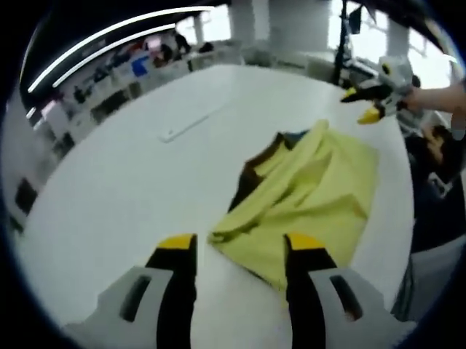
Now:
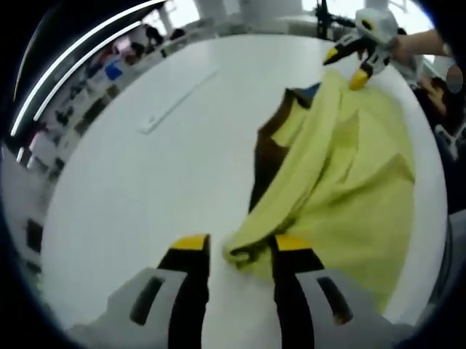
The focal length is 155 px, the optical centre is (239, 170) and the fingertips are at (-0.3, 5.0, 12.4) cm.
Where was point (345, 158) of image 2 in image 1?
[304, 190]
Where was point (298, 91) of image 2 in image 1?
[286, 136]
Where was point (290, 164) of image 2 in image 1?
[262, 189]
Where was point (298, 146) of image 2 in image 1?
[272, 177]
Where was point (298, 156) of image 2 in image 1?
[269, 184]
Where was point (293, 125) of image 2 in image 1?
[274, 161]
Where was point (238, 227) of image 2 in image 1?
[220, 219]
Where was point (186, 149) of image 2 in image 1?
[194, 163]
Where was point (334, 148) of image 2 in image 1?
[298, 182]
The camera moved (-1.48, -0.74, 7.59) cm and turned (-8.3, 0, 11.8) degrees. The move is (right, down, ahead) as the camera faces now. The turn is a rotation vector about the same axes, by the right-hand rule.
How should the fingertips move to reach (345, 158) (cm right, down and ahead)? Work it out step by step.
In image 1: (304, 190)
Lens distortion: too large to triangulate
Estimated depth ≈ 13.3 cm
Right of the camera ≈ 11.0 cm
Down from the camera ≈ -1.3 cm
Offset = (right, down, depth) − fingertips = (11.0, -1.3, 13.3) − (-0.3, 5.0, 12.4) = (11.3, -6.3, 0.9) cm
Would closing now pinch that exact spot? no
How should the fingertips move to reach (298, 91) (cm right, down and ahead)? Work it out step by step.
In image 1: (286, 136)
Lens distortion: too large to triangulate
Estimated depth ≈ 20.4 cm
Right of the camera ≈ 9.2 cm
Down from the camera ≈ -12.1 cm
Offset = (right, down, depth) − fingertips = (9.2, -12.1, 20.4) − (-0.3, 5.0, 12.4) = (9.5, -17.1, 8.0) cm
Would closing now pinch that exact spot? no
